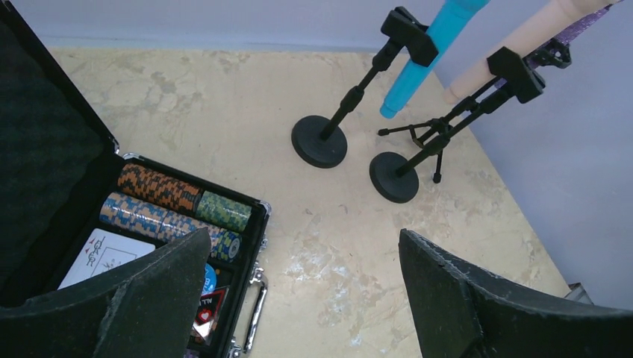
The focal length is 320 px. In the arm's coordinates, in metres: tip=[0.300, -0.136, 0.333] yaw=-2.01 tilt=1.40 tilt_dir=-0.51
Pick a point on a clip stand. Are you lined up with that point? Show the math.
Clip stand: at (319, 142)
Spot straight below the gripper: (215, 320)
Offset right in the picture ≈ 0.133 m
Offset up in the picture ≈ 0.310 m
Picture right, in the arm's axes = (cos(yaw), sin(yaw)) = (cos(-2.01), sin(-2.01)) = (-0.425, -0.905)
Picture up, in the arm's axes = (-sin(yaw), cos(yaw)) = (0.905, -0.425)
Move = offset right · picture right + offset up · picture up = 0.133 · (-0.425, -0.905) + 0.310 · (0.905, -0.425) = (0.224, -0.252) m
Target = tip + move = (0.300, -0.136) + (0.224, -0.252) = (0.524, -0.388) m
Distance to move = √(0.224² + (-0.252)²) = 0.337 m
Lined up (within 0.02 m)? 0.337 ≥ 0.02, so no
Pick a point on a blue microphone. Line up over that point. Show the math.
Blue microphone: at (414, 78)
Spot straight below the gripper: (215, 320)
Offset right in the picture ≈ 0.177 m
Offset up in the picture ≈ 0.277 m
Picture right, in the arm's axes = (cos(yaw), sin(yaw)) = (cos(-2.01), sin(-2.01)) = (-0.425, -0.905)
Picture up, in the arm's axes = (-sin(yaw), cos(yaw)) = (0.905, -0.425)
Move = offset right · picture right + offset up · picture up = 0.177 · (-0.425, -0.905) + 0.277 · (0.905, -0.425) = (0.175, -0.278) m
Target = tip + move = (0.300, -0.136) + (0.175, -0.278) = (0.475, -0.414) m
Distance to move = √(0.175² + (-0.278)²) = 0.328 m
Lined up before moving (within 0.02 m)? 0.328 ≥ 0.02, so no
